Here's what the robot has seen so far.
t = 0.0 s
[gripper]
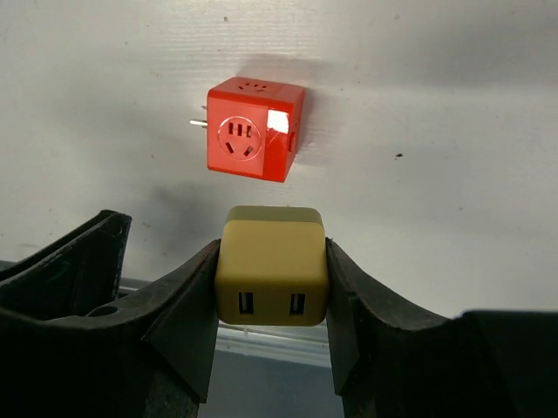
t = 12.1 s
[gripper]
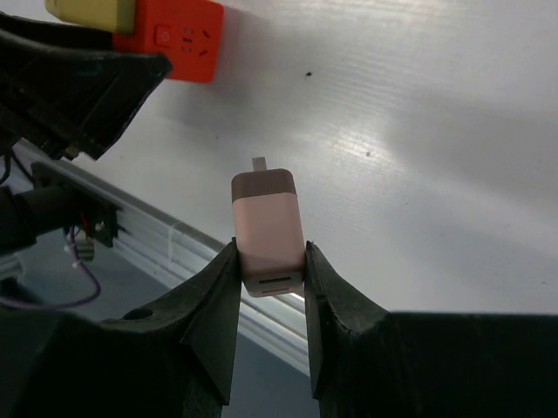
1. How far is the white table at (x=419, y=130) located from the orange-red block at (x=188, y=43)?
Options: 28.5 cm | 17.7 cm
17.7 cm
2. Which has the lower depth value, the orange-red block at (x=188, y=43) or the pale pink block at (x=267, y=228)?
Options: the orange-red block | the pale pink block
the pale pink block
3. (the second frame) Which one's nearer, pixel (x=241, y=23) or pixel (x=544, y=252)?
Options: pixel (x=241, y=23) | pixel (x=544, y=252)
pixel (x=544, y=252)
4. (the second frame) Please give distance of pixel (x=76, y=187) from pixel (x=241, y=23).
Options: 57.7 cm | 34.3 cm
34.3 cm
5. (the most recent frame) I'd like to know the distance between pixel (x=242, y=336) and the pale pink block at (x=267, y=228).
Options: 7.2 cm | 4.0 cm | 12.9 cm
7.2 cm
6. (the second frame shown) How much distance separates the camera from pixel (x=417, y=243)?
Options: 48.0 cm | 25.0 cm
25.0 cm
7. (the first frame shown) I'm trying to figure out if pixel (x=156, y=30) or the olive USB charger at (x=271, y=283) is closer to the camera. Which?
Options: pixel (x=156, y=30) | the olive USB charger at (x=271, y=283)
the olive USB charger at (x=271, y=283)
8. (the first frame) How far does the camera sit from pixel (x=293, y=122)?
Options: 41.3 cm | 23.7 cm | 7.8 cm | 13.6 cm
23.7 cm
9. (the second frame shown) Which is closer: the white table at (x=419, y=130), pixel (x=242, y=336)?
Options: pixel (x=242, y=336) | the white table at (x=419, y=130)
pixel (x=242, y=336)
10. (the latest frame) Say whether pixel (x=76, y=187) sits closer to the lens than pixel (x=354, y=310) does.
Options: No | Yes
No
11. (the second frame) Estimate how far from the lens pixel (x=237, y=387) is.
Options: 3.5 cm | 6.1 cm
6.1 cm
